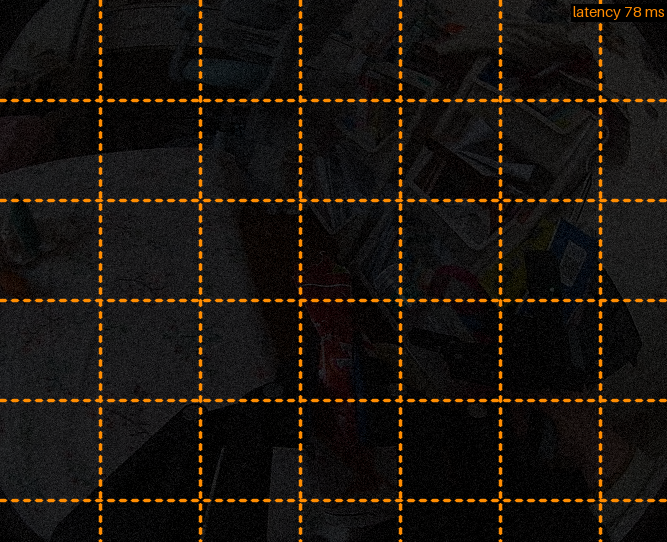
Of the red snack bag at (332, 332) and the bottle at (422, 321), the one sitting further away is the bottle.
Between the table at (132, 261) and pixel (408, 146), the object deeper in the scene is pixel (408, 146).
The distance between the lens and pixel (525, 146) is 0.396 metres.
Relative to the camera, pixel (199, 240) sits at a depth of 0.241 metres.
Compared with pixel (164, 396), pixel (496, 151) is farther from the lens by 0.456 metres.
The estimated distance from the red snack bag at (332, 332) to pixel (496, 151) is 0.769 metres.
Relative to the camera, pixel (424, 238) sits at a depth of 0.792 metres.
